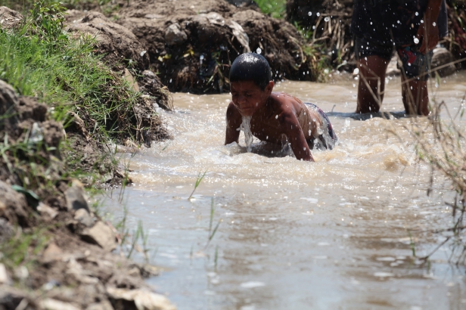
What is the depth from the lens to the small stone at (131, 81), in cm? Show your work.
Opposite edges: (124, 70), (139, 91)
Actual size parallel to the image plane: about 21.9 cm
Size in the image = sqrt((139 - 124)^2 + (91 - 70)^2) = 26 px
Focal length: about 1180 px
Distance from the camera = focal length * actual size / size in the image = 1180 * 21.9 / 26 = 993.9 cm
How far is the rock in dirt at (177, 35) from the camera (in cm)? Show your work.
Opposite edges: (164, 36), (187, 36)
Actual size parallel to the image plane: about 27.2 cm
Size in the image = 187 - 164 = 23 px
Distance from the camera = focal length * actual size / size in the image = 1180 * 27.2 / 23 = 1395.5 cm
